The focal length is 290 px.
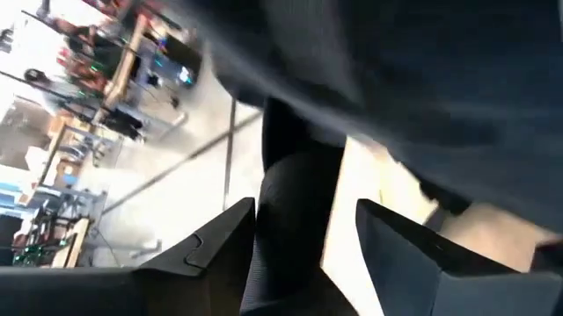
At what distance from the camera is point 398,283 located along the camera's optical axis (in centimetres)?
7.6

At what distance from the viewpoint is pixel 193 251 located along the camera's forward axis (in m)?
0.063

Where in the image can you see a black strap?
(295, 219)

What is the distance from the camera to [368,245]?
9.4 centimetres

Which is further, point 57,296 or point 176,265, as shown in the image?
point 176,265

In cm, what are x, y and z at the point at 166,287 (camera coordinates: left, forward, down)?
(1.5, 3.7, 1.7)

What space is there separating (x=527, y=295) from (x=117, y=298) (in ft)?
0.187

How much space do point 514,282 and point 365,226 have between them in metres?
0.053

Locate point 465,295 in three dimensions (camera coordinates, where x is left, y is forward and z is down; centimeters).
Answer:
(-3.4, 5.3, 2.6)

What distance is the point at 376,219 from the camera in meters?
0.088

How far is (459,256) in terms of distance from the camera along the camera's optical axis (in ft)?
0.208

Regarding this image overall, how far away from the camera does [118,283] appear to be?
0.033 meters

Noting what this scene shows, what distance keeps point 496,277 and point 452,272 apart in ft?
0.036

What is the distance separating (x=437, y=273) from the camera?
0.061 metres

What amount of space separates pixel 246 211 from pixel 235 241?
0.052 ft

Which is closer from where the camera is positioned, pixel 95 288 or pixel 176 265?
pixel 95 288

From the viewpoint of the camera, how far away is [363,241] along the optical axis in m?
0.098
